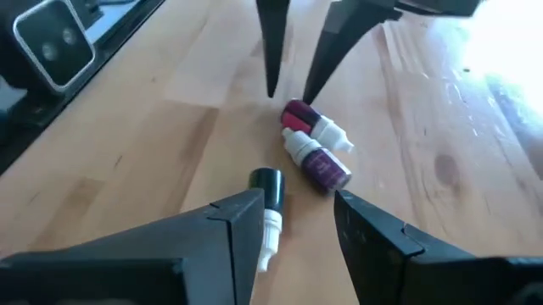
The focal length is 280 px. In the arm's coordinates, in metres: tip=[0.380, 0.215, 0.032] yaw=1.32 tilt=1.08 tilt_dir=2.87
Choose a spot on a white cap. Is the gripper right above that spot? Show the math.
White cap: pixel (272, 216)
Going straight down, the gripper lands at: (293, 241)
Gap right in the picture: about -0.011 m
Gap up in the picture: about 0.006 m
Picture right, in the arm's axes = (cos(yaw), sin(yaw)) = (cos(1.32), sin(1.32)) = (0.248, 0.969)
Picture up, in the arm's axes = (-sin(yaw), cos(yaw)) = (-0.969, 0.248)
Move = gap right * picture right + gap up * picture up = -0.011 * (0.248, 0.969) + 0.006 * (-0.969, 0.248) = (-0.009, -0.009) m
Target = tip + move = (0.380, 0.215) + (-0.009, -0.009) = (0.371, 0.206) m
Length of the move = sqrt((-0.009)^2 + (-0.009)^2) = 0.013 m
Lined up (within 0.02 m)? 0.013 < 0.02, so yes
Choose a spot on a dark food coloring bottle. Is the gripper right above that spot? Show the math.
Dark food coloring bottle: pixel (314, 158)
Going straight down, the gripper lands at: (293, 241)
Gap right in the picture: about 0.011 m
Gap up in the picture: about 0.041 m
Picture right, in the arm's axes = (cos(yaw), sin(yaw)) = (cos(1.32), sin(1.32)) = (0.248, 0.969)
Picture up, in the arm's axes = (-sin(yaw), cos(yaw)) = (-0.969, 0.248)
Move = gap right * picture right + gap up * picture up = 0.011 * (0.248, 0.969) + 0.041 * (-0.969, 0.248) = (-0.037, 0.021) m
Target = tip + move = (0.380, 0.215) + (-0.037, 0.021) = (0.343, 0.236) m
Length of the move = sqrt((-0.037)^2 + 0.021^2) = 0.043 m
Lined up (within 0.02 m)? 0.043 >= 0.02, so no
